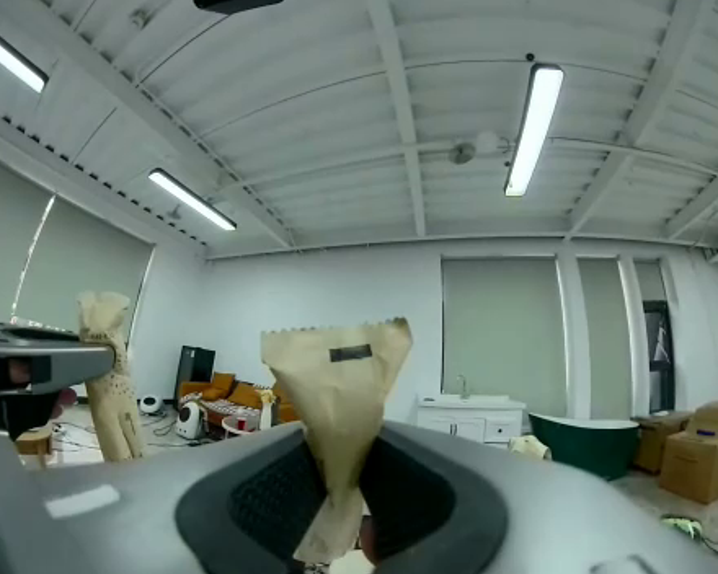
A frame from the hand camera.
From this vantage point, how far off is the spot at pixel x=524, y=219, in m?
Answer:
2.686 meters
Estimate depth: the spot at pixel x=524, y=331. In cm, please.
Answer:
261.1 centimeters
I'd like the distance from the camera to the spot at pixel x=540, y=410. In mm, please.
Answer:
2291 millimeters
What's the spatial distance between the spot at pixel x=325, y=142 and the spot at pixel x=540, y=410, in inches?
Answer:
140.6 inches
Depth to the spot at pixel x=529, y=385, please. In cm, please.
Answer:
241.5 centimeters
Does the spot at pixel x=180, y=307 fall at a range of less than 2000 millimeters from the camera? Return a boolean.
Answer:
false
